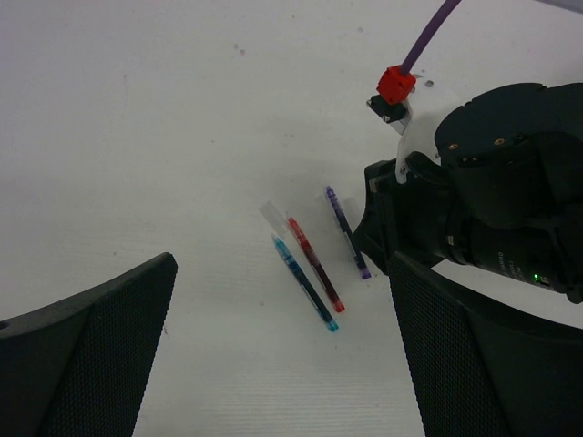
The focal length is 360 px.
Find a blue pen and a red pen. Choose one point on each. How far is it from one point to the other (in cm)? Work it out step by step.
Blue pen: at (292, 264), depth ~ 38.2 cm
Red pen: at (296, 229), depth ~ 39.4 cm
Gap in the image plane ~ 3.7 cm
Depth gap = 39.4 - 38.2 = 1.2 cm
Distance = sqrt(gap in the image plane**2 + depth gap**2) = sqrt(3.7**2 + 1.2**2) = 3.9 cm
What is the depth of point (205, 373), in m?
0.337
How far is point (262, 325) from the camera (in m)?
0.362
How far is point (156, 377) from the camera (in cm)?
32.7
